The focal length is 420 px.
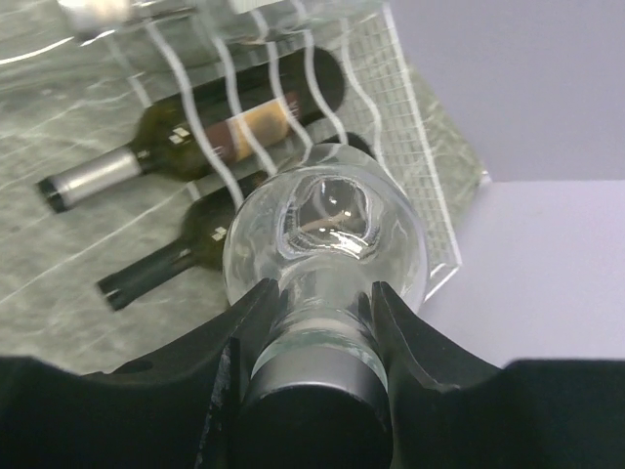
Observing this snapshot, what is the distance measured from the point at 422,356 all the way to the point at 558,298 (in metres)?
0.564

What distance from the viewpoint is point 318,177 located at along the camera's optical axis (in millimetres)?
180

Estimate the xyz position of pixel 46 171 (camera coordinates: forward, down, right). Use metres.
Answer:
(0.364, -0.052, -0.220)

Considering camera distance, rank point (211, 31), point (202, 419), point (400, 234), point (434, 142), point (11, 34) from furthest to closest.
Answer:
point (434, 142), point (11, 34), point (211, 31), point (400, 234), point (202, 419)

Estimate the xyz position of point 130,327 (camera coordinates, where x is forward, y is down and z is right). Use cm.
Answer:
(41.1, 8.8, -17.1)

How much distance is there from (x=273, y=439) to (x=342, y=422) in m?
0.014

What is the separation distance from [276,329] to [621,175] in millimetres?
644

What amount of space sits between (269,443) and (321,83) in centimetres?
38.1

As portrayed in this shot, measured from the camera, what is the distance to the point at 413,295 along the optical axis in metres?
0.178

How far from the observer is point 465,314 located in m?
0.629

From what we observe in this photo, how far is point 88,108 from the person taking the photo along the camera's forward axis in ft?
1.236

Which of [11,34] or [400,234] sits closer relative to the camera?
[400,234]

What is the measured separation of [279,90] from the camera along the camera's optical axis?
389 mm

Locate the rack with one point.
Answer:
(406, 128)

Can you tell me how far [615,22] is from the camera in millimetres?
404

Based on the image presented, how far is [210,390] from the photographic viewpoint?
0.071 m

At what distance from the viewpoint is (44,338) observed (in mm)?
373

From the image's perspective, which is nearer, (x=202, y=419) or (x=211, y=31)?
(x=202, y=419)
